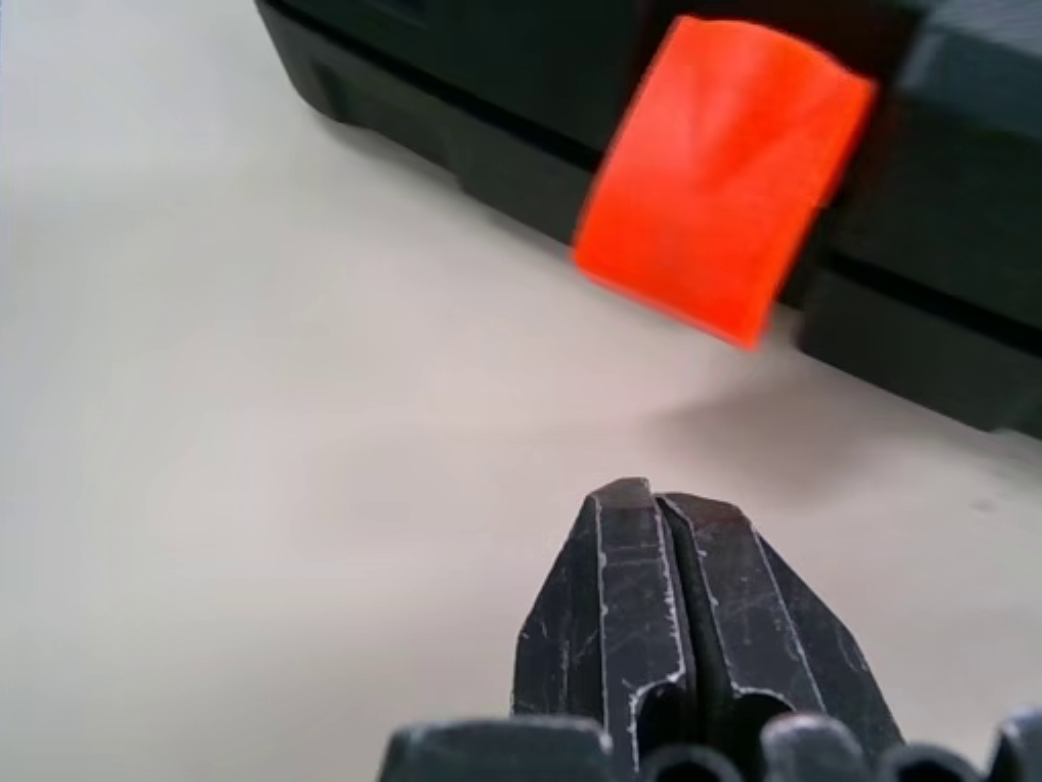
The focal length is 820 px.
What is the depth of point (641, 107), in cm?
10.3
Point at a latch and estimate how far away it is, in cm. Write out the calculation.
Pixel: (721, 172)
Opposite edges: (620, 123), (816, 216)
Size in pixels = √((816 - 620)² + (216 - 123)²) = 217 px
Physical size ≈ 2.8 cm
Depth = focal length · physical size / size in pixels = 820 · 2.8 / 217 = 10.6 cm
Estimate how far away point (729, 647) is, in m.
0.067
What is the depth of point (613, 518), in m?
0.083
